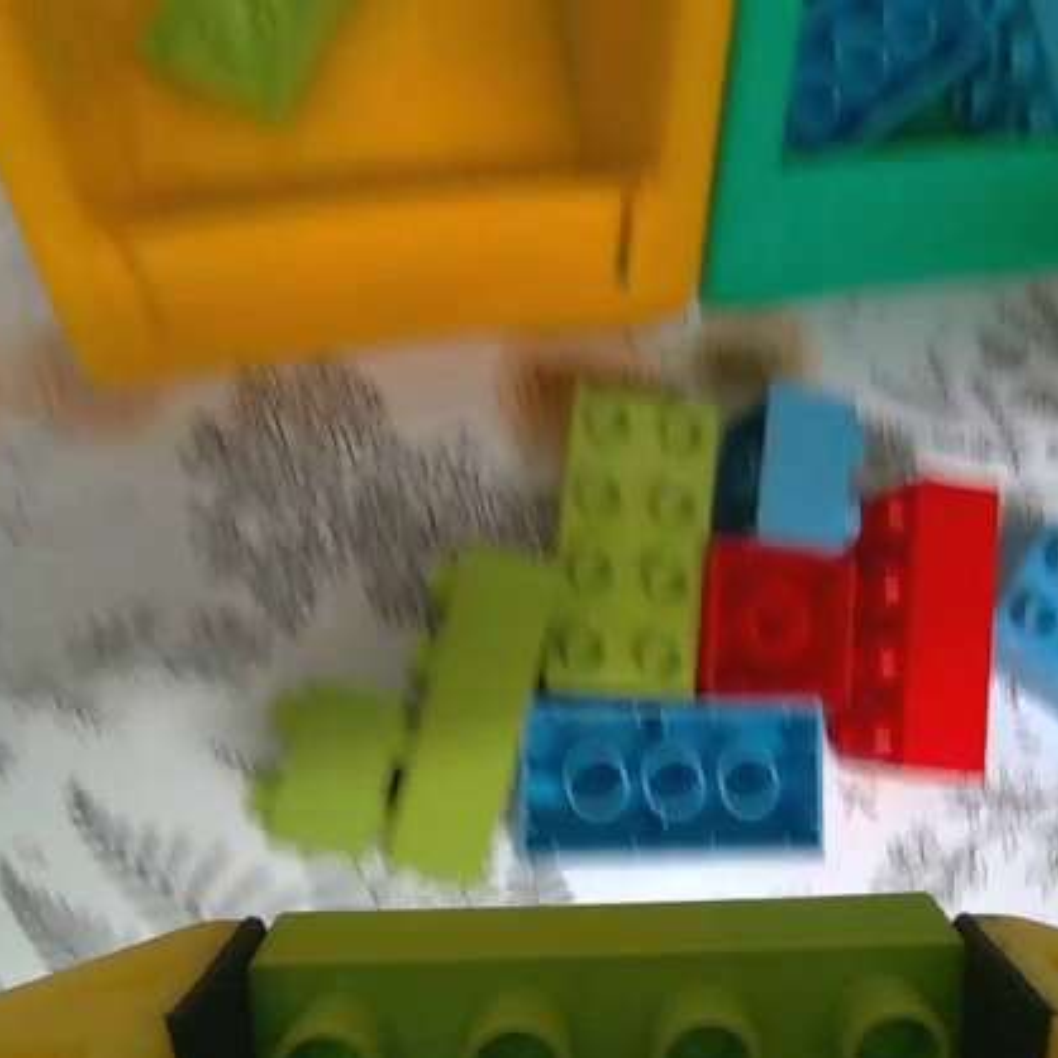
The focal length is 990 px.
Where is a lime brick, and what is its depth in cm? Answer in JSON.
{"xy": [251, 51], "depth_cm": 20.7}
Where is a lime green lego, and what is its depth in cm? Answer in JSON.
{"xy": [639, 487], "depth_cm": 20.8}
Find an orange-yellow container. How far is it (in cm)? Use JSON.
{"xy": [221, 239], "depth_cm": 17.3}
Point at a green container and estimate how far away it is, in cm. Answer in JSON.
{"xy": [920, 203], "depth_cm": 20.1}
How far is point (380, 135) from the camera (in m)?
0.223
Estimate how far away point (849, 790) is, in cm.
23.1
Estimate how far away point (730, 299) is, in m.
0.201
